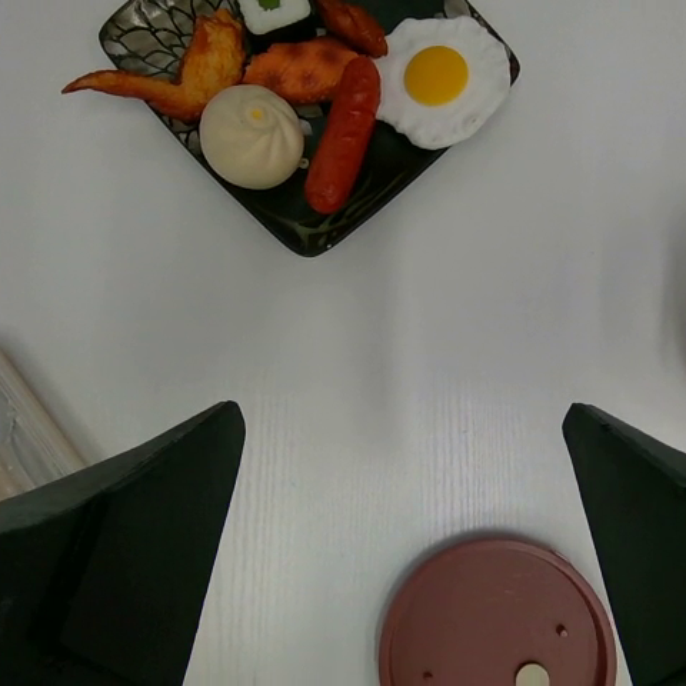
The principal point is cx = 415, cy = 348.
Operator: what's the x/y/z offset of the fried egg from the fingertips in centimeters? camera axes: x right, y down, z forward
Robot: (2.1, -18.6, 19.2)
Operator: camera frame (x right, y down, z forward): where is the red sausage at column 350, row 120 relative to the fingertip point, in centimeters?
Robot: (-3.6, -15.3, 17.7)
